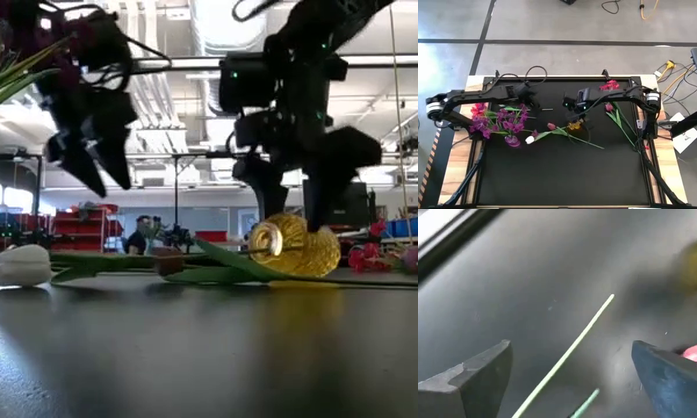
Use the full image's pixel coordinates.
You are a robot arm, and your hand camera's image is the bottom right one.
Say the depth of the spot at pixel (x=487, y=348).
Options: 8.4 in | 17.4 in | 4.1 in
8.4 in
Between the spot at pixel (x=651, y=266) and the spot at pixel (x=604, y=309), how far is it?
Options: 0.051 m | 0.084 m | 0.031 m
0.084 m
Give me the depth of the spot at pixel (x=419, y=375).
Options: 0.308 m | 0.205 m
0.205 m
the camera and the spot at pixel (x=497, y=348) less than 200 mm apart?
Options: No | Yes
Yes
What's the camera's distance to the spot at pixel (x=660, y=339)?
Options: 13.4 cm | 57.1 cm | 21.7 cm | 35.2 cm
21.7 cm
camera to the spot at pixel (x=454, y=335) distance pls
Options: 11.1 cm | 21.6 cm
21.6 cm
